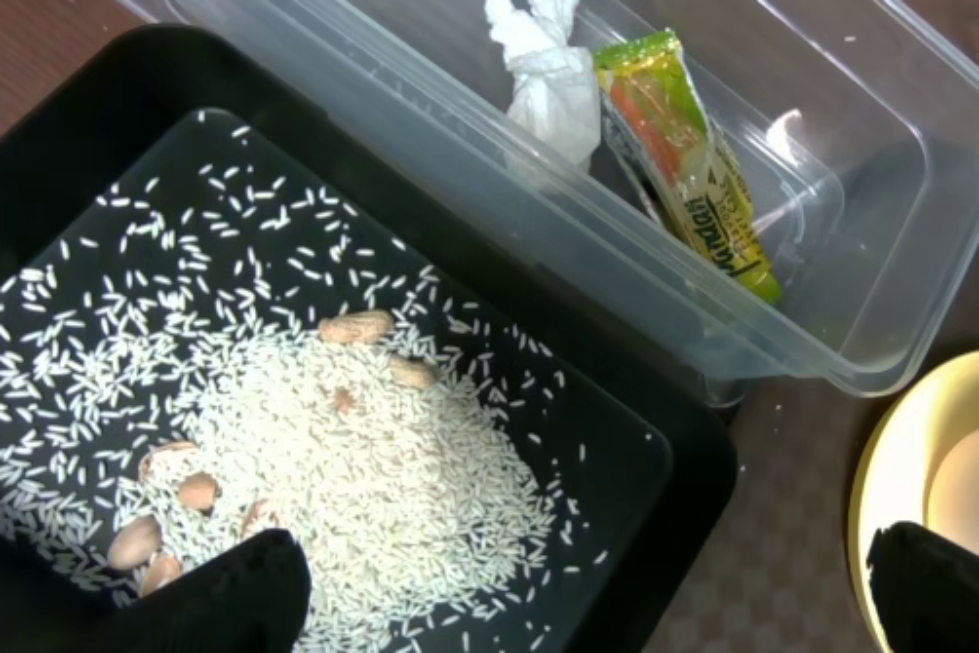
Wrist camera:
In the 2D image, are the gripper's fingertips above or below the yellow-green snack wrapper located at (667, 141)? below
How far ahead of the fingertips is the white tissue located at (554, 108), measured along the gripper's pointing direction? about 19.5cm
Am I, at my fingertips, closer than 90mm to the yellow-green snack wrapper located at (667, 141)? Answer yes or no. no
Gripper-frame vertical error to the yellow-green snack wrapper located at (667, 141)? 2.7cm up
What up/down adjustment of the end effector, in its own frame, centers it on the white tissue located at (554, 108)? 4.3cm up
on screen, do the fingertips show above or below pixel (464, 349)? below
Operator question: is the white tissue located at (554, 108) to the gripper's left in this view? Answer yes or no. yes
